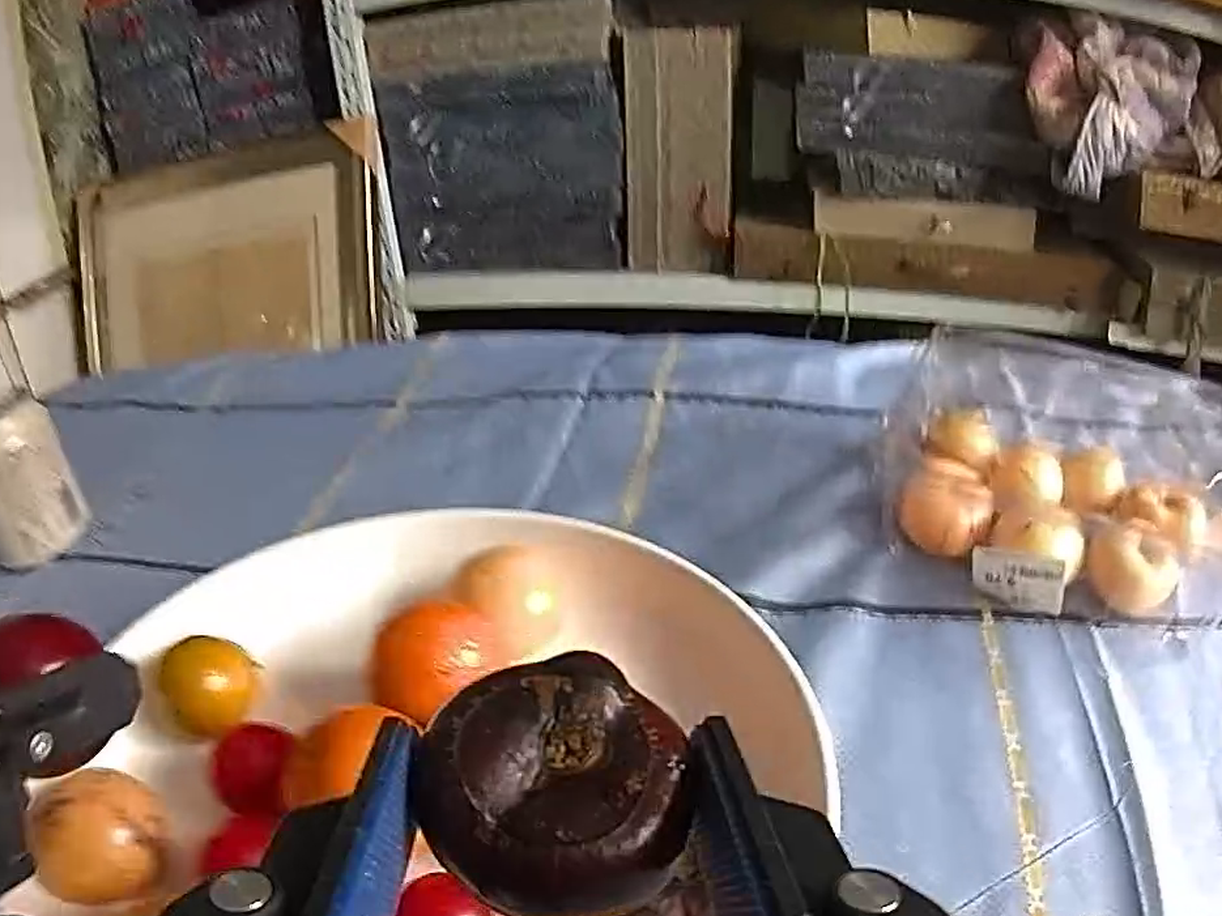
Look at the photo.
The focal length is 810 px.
Query: Planning a pinch grasp: is the wrinkled dark brown fruit narrower than the 6 centimeters finger gap? True or false?
Result: True
